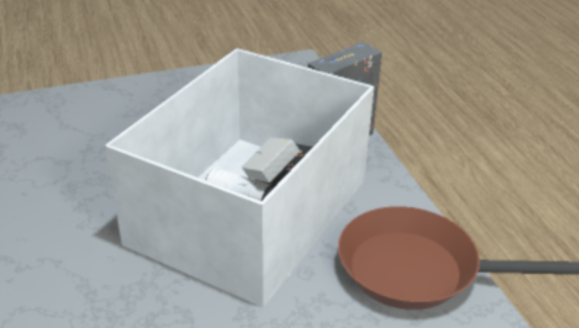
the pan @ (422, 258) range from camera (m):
1.27
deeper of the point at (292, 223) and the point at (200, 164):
point at (200, 164)
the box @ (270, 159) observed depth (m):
1.30
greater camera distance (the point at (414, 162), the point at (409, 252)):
point at (414, 162)
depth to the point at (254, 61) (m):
1.43
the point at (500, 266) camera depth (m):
1.19
